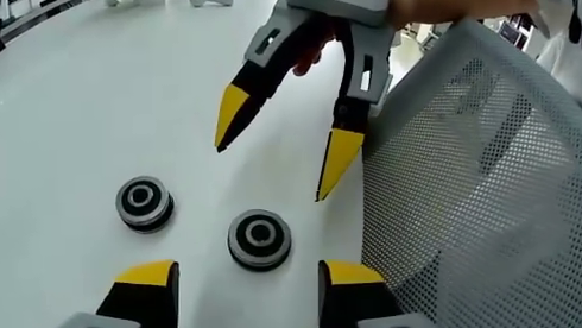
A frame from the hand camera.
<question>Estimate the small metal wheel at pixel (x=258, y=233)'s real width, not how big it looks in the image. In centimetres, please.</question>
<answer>4.0 centimetres</answer>
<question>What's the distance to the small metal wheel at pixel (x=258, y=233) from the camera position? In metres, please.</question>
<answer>0.159 metres</answer>
